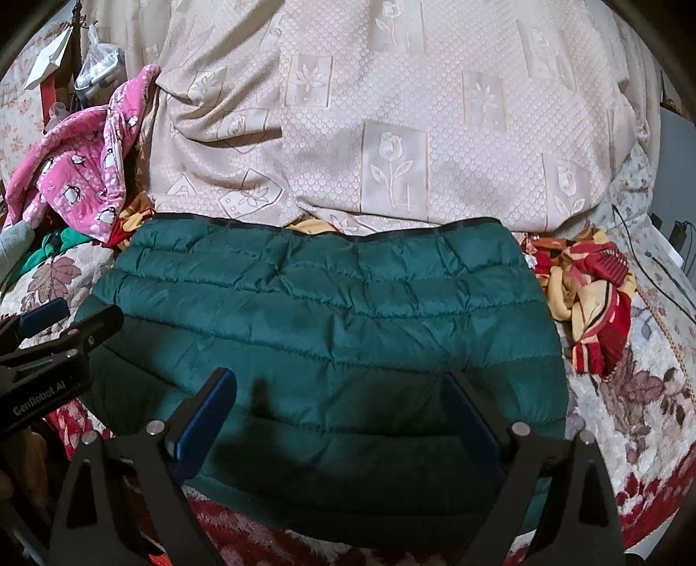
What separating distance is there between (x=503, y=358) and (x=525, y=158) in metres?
0.416

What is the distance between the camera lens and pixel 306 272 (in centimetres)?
20.5

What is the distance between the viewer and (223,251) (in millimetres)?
222

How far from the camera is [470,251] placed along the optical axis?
20.8cm

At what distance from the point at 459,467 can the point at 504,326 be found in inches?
4.05

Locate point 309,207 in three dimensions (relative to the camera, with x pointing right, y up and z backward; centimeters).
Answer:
(-4.9, 15.9, -45.1)

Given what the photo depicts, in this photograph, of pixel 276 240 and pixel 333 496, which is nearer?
pixel 333 496

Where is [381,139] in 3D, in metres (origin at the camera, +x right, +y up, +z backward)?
(0.079, 0.280, -0.408)

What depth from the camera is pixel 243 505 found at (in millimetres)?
94

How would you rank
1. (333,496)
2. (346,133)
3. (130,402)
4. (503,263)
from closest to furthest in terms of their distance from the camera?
1. (333,496)
2. (130,402)
3. (503,263)
4. (346,133)

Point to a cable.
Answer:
(653, 279)

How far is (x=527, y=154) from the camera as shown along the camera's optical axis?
13.29 inches

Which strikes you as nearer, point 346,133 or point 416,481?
point 416,481

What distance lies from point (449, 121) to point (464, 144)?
0.180 feet

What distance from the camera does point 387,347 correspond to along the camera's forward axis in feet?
0.528

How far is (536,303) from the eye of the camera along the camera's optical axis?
16.8 centimetres

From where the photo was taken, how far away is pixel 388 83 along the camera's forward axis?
14.64 inches

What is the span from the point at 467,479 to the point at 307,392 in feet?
0.320
